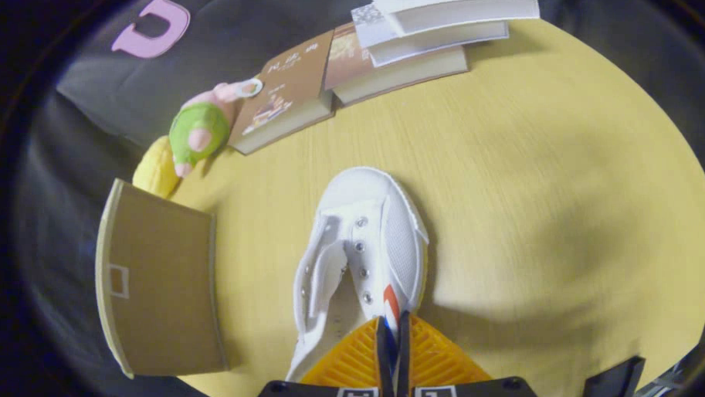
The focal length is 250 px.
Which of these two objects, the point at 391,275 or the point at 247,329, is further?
the point at 247,329

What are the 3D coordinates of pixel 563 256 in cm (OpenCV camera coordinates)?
(14.5, 4.3, 12.7)

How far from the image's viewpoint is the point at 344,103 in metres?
0.303

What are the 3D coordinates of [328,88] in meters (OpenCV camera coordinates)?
(-0.034, -0.152, 0.280)

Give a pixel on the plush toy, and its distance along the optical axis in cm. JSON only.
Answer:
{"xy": [201, 127], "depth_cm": 34.8}

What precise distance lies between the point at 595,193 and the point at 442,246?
137 millimetres

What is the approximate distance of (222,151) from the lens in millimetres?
424

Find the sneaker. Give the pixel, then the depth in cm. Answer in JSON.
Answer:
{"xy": [367, 245], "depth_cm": 17.2}

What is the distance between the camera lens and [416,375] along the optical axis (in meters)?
0.074

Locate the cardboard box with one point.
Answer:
(158, 283)

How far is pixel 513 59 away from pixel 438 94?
0.121 m

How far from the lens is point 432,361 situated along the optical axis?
0.275 feet

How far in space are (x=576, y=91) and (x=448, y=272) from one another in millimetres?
254

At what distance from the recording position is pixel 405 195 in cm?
17.3

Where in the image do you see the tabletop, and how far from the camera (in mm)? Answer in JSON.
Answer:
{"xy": [552, 189], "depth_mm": 148}

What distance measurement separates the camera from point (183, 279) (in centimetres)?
25.3

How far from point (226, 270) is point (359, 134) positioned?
0.255m

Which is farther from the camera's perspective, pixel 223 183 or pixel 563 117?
pixel 223 183

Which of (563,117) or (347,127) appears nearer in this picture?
(563,117)

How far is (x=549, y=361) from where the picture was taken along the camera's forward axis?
0.328 ft

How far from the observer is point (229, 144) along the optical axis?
0.343 m
